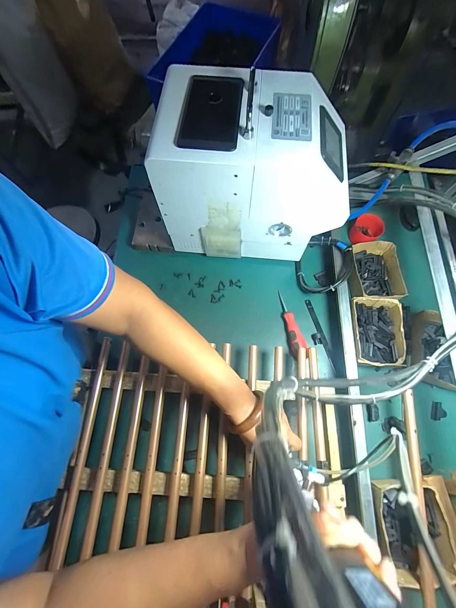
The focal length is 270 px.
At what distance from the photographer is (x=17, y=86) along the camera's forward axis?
6.110 ft

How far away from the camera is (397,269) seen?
602mm

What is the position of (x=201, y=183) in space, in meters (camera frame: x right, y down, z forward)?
(-0.044, -0.196, 0.448)

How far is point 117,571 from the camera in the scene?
0.268m

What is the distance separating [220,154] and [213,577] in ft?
1.651

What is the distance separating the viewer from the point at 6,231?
0.210m

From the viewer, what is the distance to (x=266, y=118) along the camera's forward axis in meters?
0.437

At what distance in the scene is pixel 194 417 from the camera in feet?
1.742

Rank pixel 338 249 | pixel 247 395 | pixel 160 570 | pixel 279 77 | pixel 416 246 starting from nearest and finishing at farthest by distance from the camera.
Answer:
pixel 160 570 < pixel 247 395 < pixel 279 77 < pixel 338 249 < pixel 416 246

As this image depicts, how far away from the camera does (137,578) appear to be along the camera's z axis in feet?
0.856

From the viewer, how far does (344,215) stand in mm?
502

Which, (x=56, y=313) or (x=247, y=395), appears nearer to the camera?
(x=56, y=313)

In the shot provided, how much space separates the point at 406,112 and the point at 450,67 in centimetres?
36.4

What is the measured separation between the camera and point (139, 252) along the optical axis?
26.77 inches

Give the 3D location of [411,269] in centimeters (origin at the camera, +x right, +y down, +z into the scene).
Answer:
(49.6, -9.3, 74.3)

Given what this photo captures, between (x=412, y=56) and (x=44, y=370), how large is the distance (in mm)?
1119

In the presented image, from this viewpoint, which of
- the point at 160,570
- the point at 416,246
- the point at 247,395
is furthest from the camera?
the point at 416,246

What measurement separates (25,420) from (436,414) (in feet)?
2.229

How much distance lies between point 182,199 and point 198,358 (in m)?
0.283

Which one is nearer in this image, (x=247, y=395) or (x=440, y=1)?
(x=247, y=395)

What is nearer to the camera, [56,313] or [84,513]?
[56,313]

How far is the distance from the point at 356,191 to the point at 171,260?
474 millimetres

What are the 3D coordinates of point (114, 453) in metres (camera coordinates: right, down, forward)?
(-0.202, 0.267, 0.490)
